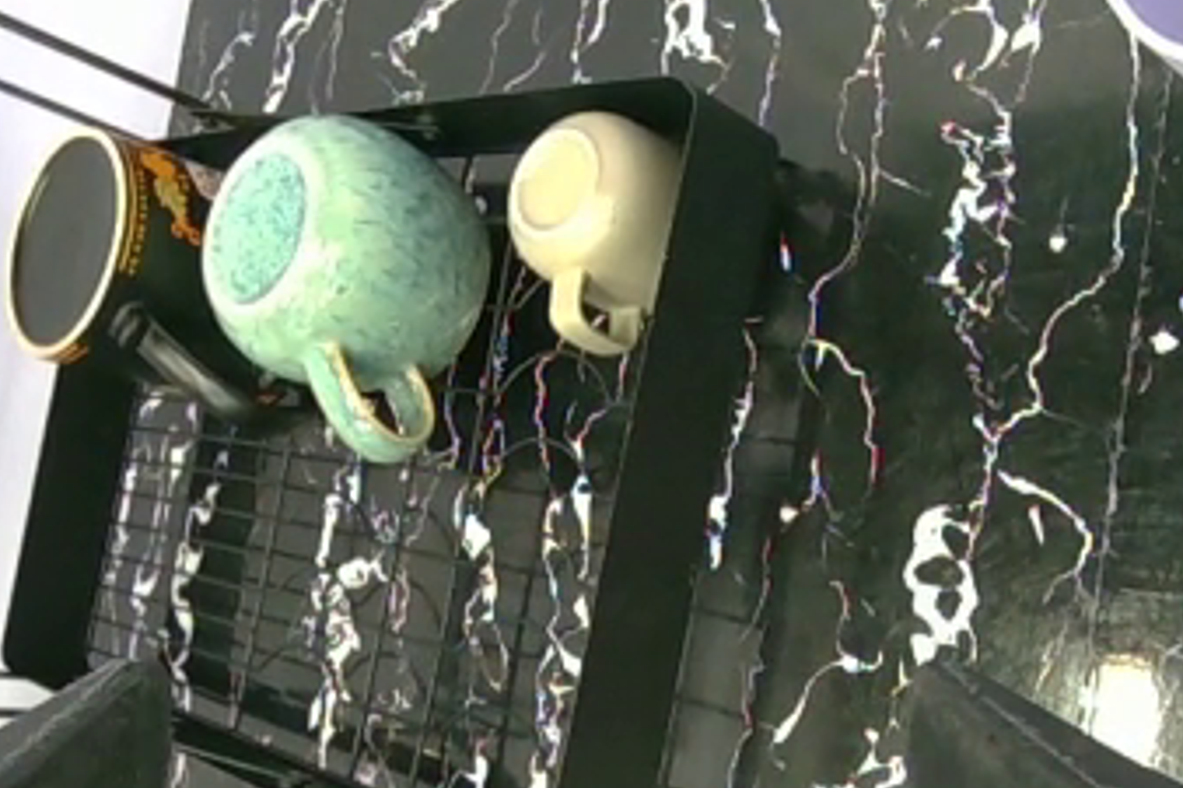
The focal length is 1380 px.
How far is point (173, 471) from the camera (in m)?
0.759
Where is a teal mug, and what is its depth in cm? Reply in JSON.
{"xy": [344, 257], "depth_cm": 51.4}
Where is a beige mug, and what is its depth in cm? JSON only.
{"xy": [593, 180], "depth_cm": 46.2}
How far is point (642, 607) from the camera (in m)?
0.457
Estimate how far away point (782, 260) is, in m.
0.502
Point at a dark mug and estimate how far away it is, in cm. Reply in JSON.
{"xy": [103, 260], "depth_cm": 56.2}
